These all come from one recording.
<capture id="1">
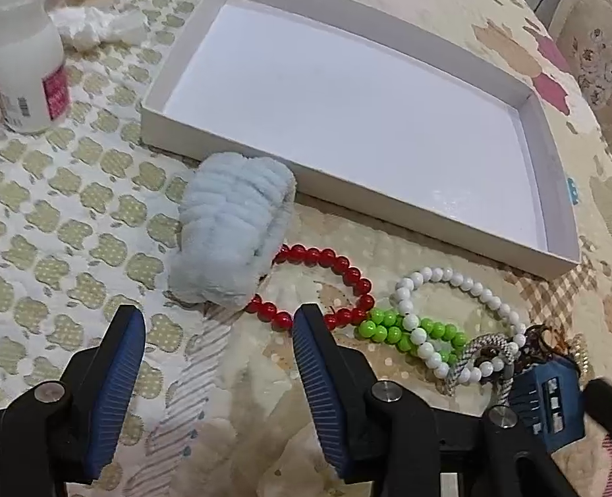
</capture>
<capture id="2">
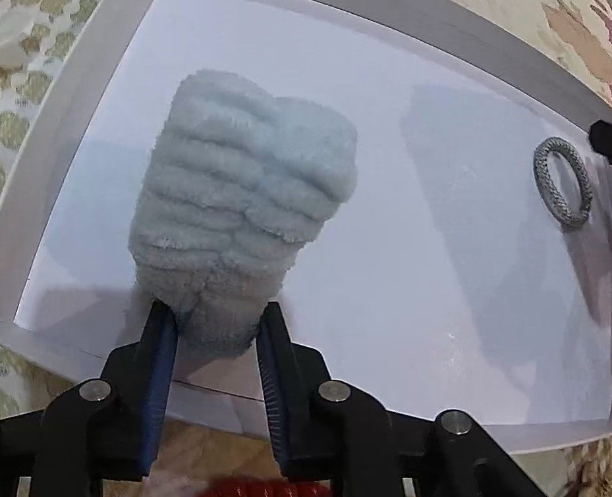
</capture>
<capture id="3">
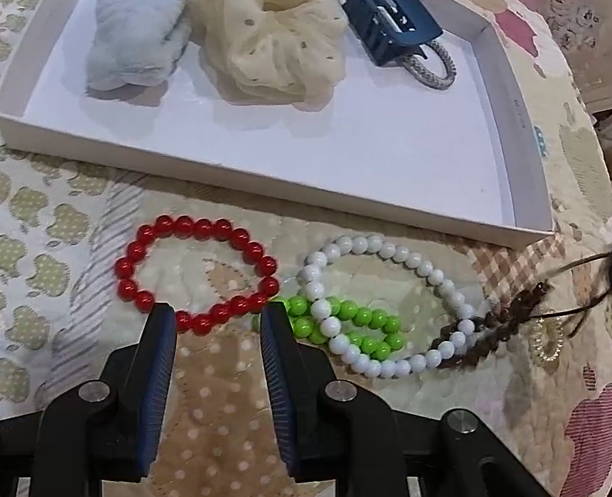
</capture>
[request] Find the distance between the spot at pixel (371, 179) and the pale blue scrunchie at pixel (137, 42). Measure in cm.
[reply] Around 15 cm, point to point.
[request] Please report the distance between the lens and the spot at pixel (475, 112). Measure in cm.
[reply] The spot at pixel (475, 112) sits about 29 cm away.
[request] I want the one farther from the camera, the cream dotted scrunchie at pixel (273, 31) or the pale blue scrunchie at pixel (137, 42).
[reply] Looks like the cream dotted scrunchie.
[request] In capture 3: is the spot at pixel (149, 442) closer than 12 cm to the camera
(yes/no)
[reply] yes
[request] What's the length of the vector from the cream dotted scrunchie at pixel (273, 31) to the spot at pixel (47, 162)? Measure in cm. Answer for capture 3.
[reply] About 14 cm, straight-line.
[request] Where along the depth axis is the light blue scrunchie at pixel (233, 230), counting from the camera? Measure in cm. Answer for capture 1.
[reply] Its depth is about 18 cm.
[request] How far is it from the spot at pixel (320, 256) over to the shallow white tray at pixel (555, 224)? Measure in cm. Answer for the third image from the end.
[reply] It comes to 23 cm.
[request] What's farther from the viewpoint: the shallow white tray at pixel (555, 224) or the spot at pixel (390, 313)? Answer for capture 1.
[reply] The shallow white tray at pixel (555, 224) sits farther back.
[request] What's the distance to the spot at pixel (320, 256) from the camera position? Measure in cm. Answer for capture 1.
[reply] It's about 23 cm away.
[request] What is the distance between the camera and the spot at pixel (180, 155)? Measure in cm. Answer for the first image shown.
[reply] 23 cm from the camera.
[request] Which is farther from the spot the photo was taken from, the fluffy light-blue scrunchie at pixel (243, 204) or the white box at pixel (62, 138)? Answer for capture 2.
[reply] The white box sits farther back.
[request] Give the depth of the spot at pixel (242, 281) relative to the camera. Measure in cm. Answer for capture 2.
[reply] I'd estimate 10 cm.
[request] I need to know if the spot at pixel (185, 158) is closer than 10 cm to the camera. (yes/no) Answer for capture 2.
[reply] yes
